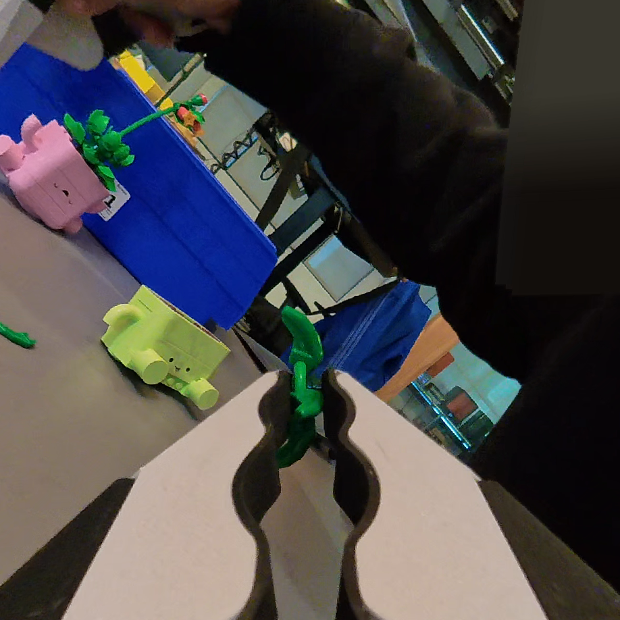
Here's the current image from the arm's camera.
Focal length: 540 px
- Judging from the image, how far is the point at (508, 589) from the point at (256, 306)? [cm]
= 214.1
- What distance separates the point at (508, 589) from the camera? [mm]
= 68
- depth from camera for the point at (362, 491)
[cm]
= 9.6
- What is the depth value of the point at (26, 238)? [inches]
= 13.7
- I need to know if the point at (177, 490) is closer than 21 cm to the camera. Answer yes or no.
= Yes.
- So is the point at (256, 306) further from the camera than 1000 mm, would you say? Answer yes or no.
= Yes.
